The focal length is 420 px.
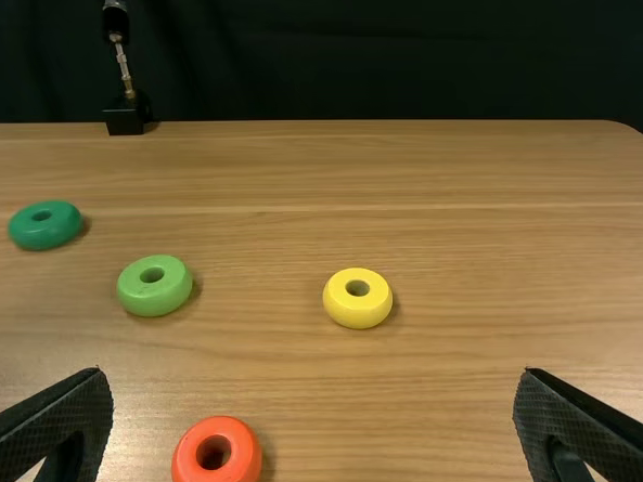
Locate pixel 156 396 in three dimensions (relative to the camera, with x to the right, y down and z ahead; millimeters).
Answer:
(-99, 94, 249)

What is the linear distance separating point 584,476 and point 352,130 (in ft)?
1.748

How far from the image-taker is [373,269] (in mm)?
346

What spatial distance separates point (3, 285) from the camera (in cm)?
32.3

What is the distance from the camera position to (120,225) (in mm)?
389

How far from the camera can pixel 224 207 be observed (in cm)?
41.5

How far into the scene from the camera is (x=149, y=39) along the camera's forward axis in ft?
2.122

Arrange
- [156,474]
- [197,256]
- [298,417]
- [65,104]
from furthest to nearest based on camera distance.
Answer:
1. [65,104]
2. [197,256]
3. [298,417]
4. [156,474]

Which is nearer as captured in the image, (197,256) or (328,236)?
(197,256)

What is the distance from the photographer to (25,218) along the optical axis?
36.2 centimetres

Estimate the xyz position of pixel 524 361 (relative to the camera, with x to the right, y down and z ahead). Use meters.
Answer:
(0.132, 0.078, 0.276)

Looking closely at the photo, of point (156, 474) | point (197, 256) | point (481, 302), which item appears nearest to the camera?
point (156, 474)

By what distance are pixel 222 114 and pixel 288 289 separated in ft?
1.588

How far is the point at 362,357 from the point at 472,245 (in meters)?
0.162

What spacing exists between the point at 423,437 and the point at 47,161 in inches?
19.97

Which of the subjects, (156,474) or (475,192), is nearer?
(156,474)

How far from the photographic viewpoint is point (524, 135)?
0.569 metres

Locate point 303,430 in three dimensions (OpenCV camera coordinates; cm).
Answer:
(-1.0, 10.6, 23.5)

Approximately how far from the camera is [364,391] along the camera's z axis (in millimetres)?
256

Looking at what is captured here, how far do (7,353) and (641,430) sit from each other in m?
0.333

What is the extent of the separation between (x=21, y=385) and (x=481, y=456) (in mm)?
274

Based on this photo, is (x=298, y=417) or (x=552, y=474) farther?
(x=298, y=417)

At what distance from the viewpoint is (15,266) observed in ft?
1.115
